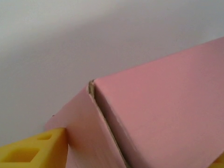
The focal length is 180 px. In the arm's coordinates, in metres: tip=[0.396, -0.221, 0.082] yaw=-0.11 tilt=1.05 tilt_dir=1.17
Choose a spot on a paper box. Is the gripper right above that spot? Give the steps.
Paper box: at (177, 107)
Going straight down, the gripper lands at: (114, 137)
Offset right in the image ~ 0.009 m
Offset up in the image ~ 0.006 m
Image right, in the arm's axes = (cos(yaw), sin(yaw)) = (cos(-0.11), sin(-0.11)) = (0.994, -0.110)
Image up, in the arm's axes = (-sin(yaw), cos(yaw)) = (0.110, 0.994)
Move = offset right * image right + offset up * image up = 0.009 * (0.994, -0.110) + 0.006 * (0.110, 0.994) = (0.010, 0.005) m
Target = tip + move = (0.396, -0.221) + (0.010, 0.005) = (0.406, -0.216) m
Distance to move = sqrt(0.010**2 + 0.005**2) = 0.011 m
Lined up (within 0.02 m)? 0.011 < 0.02, so yes
